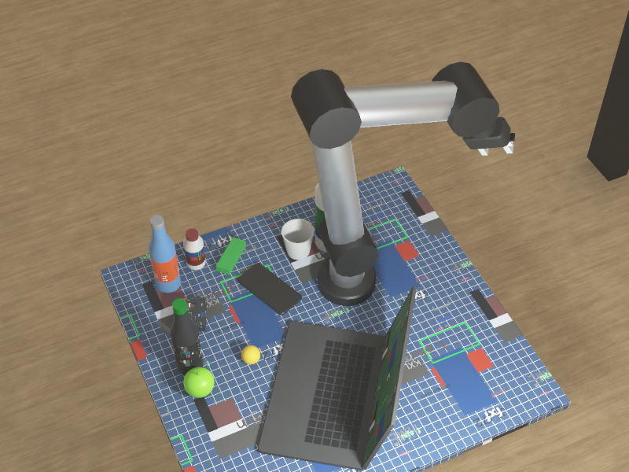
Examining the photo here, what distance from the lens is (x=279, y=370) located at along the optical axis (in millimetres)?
2311

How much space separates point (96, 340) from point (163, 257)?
1118mm

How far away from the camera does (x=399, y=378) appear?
2.061 meters

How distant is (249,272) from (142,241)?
1237 millimetres

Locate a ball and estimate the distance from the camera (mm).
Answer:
[251,355], 2305 mm

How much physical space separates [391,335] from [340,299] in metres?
0.179

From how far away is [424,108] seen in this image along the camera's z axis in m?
2.054

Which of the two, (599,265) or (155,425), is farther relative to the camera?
(599,265)

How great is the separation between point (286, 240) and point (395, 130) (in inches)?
64.20

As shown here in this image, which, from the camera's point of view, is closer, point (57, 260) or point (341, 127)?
point (341, 127)

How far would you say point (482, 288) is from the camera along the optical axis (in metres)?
2.471

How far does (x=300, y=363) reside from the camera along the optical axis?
2323mm

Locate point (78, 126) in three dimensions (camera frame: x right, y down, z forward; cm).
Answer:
(-91.7, -42.6, 401.6)

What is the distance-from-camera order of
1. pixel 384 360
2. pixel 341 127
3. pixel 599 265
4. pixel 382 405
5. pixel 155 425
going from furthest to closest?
1. pixel 599 265
2. pixel 155 425
3. pixel 384 360
4. pixel 382 405
5. pixel 341 127

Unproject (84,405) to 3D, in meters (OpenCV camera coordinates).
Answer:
(-0.716, 0.527, 3.221)

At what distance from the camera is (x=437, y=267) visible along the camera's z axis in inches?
98.90

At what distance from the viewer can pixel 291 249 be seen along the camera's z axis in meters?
2.493

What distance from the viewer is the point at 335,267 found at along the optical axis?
2319 millimetres
